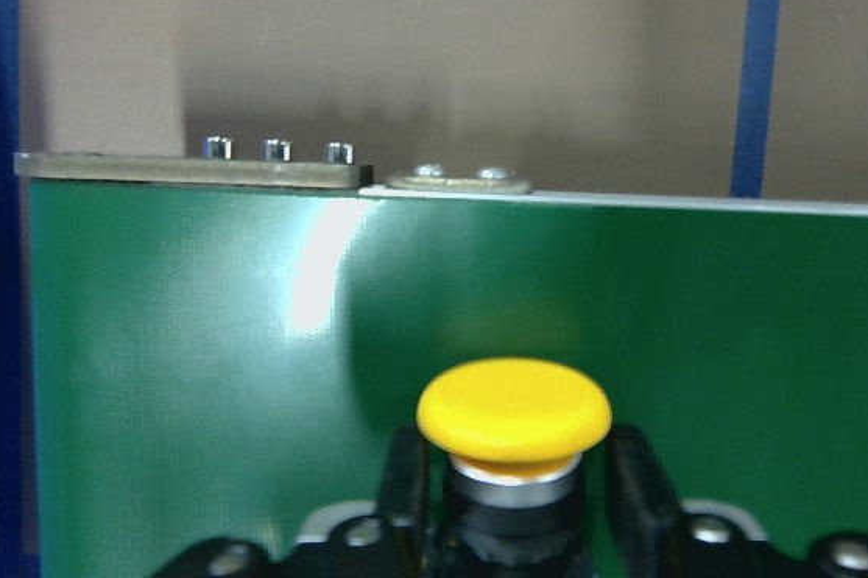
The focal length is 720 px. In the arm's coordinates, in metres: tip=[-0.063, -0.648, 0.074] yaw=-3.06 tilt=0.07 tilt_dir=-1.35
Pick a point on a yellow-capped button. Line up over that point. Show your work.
Yellow-capped button: pixel (513, 402)
Spot straight below the gripper: (527, 466)
Gap right in the image ≈ -0.004 m
Gap up in the image ≈ 0.018 m
Image right, in the arm's axes = (cos(yaw), sin(yaw)) = (cos(-3.06), sin(-3.06)) = (-0.997, -0.082)
Image up, in the arm's axes = (-sin(yaw), cos(yaw)) = (0.082, -0.997)
Move = gap right × image right + gap up × image up = -0.004 × (-0.997, -0.082) + 0.018 × (0.082, -0.997) = (0.005, -0.018) m
New position = tip + move = (-0.063, -0.648) + (0.005, -0.018) = (-0.058, -0.666) m
Distance to move = √(0.005² + (-0.018)²) = 0.019 m
Lined up already (within 0.02 m)? 0.019 < 0.02, so yes
